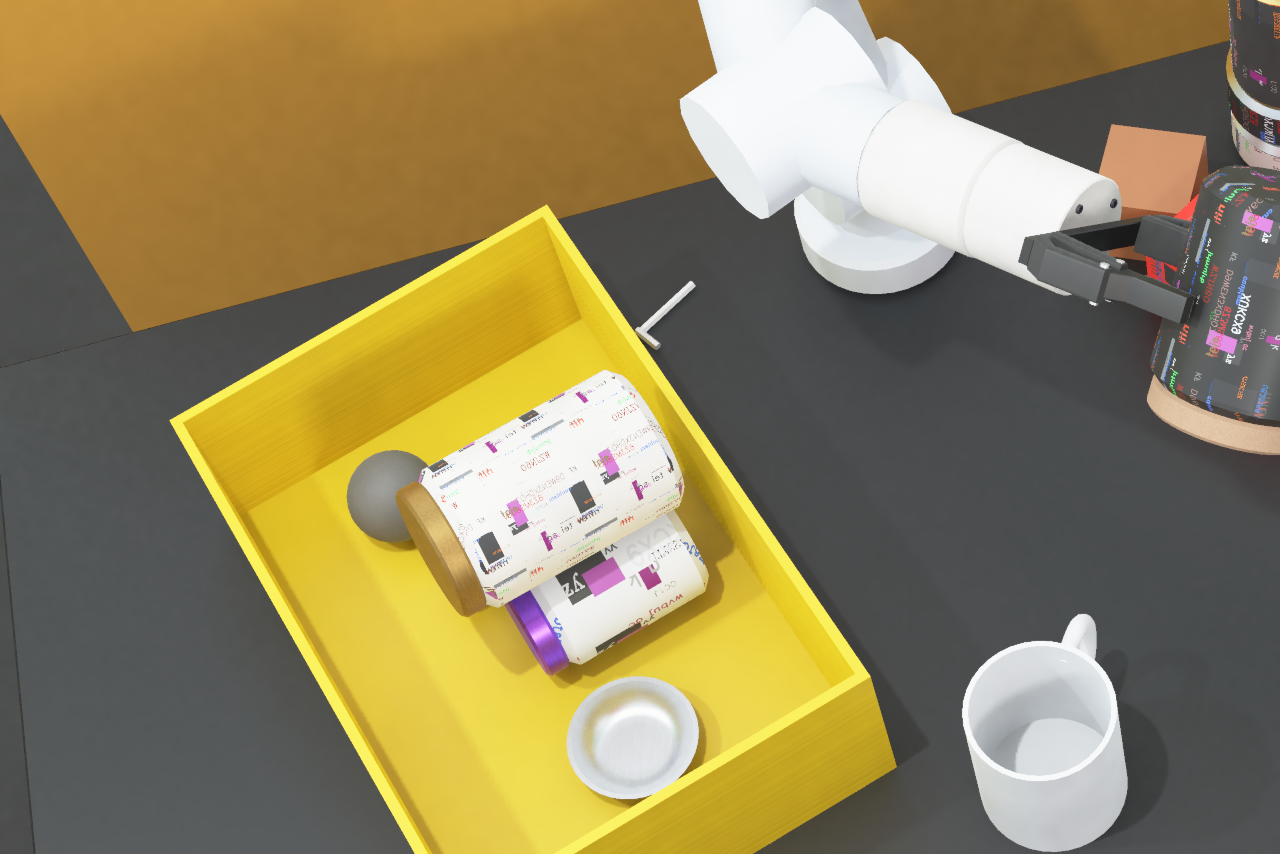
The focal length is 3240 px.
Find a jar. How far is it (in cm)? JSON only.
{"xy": [610, 594], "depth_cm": 187.5}
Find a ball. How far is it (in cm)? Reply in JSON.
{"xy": [379, 493], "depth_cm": 194.9}
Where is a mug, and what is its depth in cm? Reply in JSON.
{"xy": [1047, 733], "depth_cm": 184.7}
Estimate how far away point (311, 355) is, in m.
1.939
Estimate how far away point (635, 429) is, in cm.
181.8
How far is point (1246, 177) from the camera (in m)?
1.566
